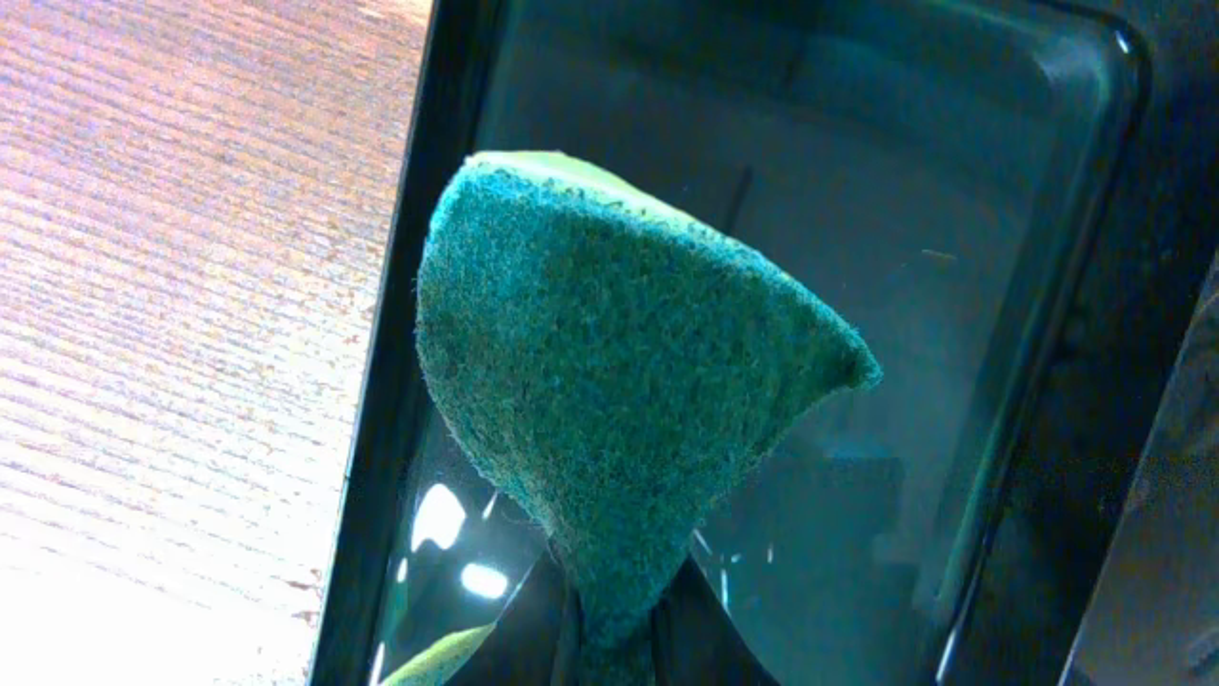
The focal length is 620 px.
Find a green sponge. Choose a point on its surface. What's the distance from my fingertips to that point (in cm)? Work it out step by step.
Where the fingertips would meet: at (608, 563), depth ~ 9.5 cm
Green sponge: at (633, 353), depth ~ 7.3 cm
Forward = object depth - fingertip depth = 7.3 - 9.5 = -2.2 cm
Right of the fingertips ~ 0.3 cm
Down from the fingertips ~ -3.3 cm
Straight-line distance = sqrt(forward**2 + right**2 + down**2) = sqrt((-2.2)**2 + 0.3**2 + (-3.3)**2) = 4.0 cm
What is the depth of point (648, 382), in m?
0.073
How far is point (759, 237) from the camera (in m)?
0.177
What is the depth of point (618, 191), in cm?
7.8
